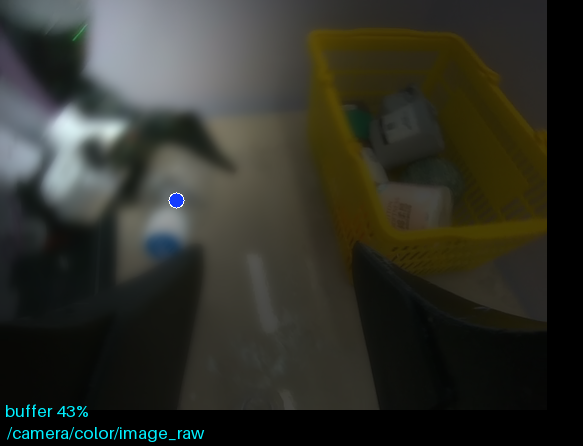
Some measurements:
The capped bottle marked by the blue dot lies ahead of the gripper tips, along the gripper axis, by 3.6 in.
